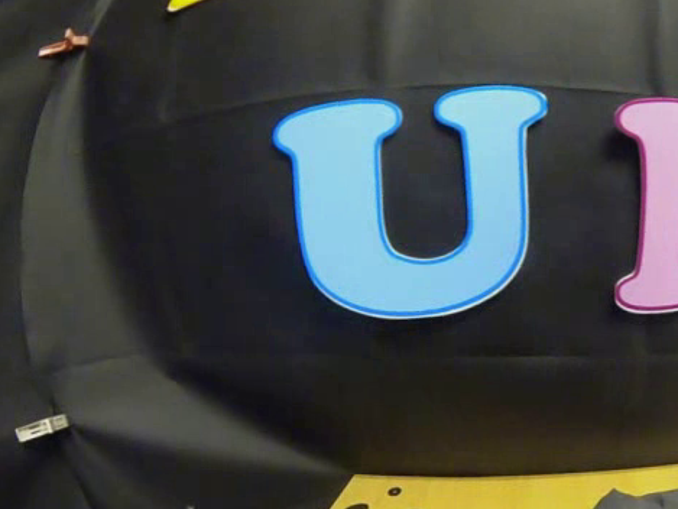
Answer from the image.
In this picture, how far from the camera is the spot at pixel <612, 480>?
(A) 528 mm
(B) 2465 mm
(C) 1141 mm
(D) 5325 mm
A
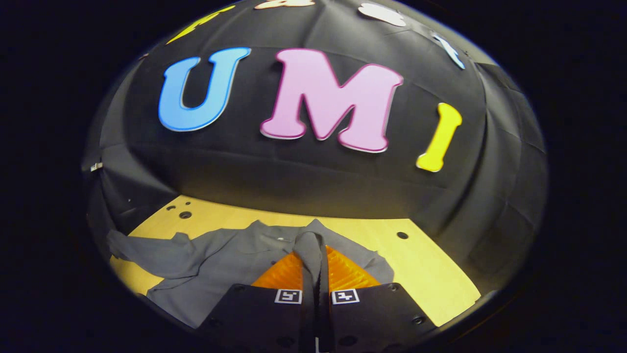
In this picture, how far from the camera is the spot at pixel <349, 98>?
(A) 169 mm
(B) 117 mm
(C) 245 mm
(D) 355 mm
D
